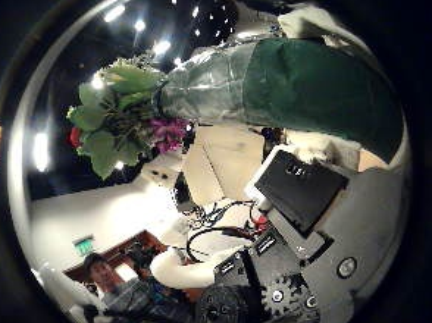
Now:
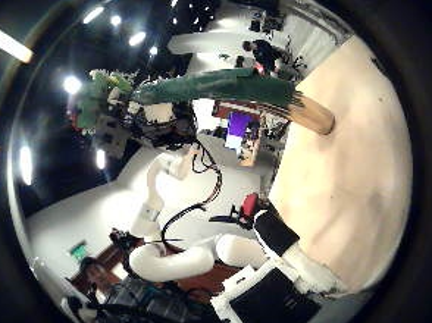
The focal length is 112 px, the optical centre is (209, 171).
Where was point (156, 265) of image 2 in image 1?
[179, 273]
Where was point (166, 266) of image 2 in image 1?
[188, 274]
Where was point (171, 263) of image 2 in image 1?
[192, 272]
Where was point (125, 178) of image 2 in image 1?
[142, 181]
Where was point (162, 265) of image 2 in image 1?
[184, 273]
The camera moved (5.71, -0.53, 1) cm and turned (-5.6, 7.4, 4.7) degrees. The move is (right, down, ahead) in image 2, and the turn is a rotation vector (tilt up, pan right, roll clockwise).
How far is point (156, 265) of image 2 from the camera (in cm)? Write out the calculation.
In image 1: (179, 273)
Lens distortion: too large to triangulate
Depth by eye ≈ 26.1 cm
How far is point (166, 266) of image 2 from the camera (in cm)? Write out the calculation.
In image 1: (188, 274)
Lens distortion: too large to triangulate
Depth by eye ≈ 26.6 cm
